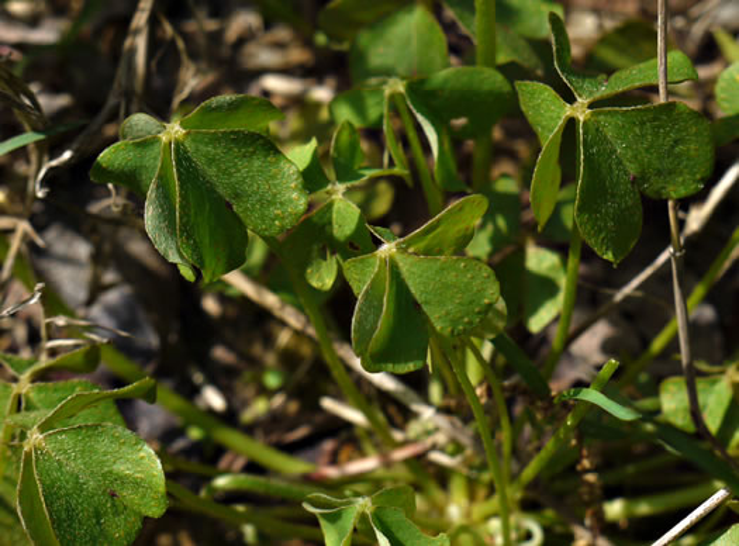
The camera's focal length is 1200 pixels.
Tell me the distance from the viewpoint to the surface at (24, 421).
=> 10.5 cm.
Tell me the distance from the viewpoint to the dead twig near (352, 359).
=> 13.1 cm.
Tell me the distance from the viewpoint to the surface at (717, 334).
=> 14.2 cm.
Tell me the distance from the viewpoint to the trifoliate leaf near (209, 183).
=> 10.3 cm.
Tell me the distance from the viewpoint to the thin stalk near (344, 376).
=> 11.8 cm.
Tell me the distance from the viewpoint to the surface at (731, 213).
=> 15.0 cm.
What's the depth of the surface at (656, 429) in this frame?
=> 11.3 cm, roughly.
